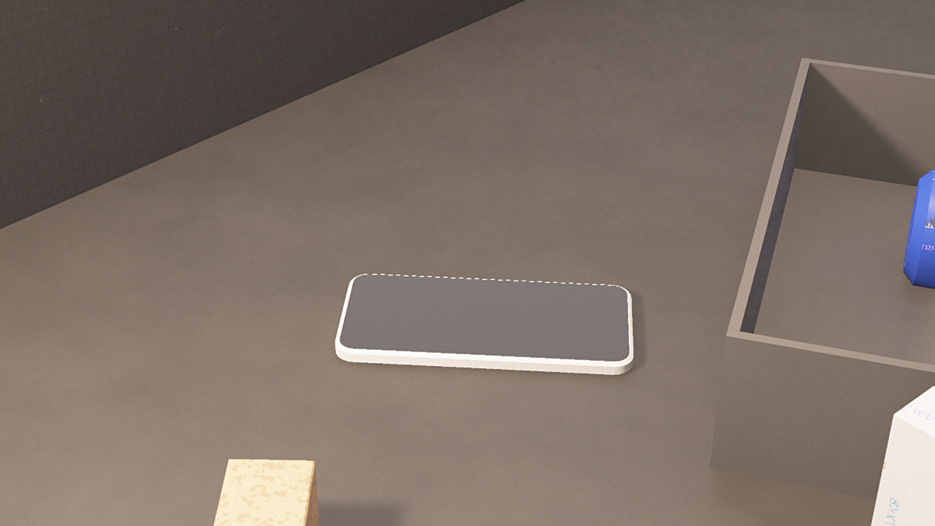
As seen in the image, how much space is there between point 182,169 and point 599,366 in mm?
319

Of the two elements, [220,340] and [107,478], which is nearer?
[107,478]

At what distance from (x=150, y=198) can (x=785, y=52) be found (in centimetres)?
47.0

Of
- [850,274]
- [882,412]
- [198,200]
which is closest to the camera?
[882,412]

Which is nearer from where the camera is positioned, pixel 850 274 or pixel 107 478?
pixel 107 478

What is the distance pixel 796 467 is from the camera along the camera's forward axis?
698 mm

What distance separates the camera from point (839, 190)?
926mm

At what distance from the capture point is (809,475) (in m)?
0.699

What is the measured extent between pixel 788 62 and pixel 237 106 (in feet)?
1.338

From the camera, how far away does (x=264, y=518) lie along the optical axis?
0.615 m

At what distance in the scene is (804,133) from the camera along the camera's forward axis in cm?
93.4

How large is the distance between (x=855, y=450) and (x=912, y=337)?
5.30 inches

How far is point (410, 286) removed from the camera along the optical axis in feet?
2.700

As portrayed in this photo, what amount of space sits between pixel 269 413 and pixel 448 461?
94mm

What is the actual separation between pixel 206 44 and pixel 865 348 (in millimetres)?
545

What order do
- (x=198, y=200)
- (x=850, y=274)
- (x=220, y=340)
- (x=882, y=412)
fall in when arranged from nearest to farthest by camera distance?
(x=882, y=412) → (x=220, y=340) → (x=850, y=274) → (x=198, y=200)

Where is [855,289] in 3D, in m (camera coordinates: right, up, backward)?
(0.211, -0.015, -0.835)

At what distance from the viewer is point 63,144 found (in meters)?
1.044

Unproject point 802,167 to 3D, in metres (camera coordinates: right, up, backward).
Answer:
(0.207, 0.059, -0.946)

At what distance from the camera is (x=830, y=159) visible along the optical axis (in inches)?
36.93

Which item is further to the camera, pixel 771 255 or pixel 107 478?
pixel 771 255

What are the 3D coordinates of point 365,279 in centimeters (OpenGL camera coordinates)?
(-5.5, -0.9, -82.8)

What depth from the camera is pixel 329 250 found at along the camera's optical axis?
0.868m
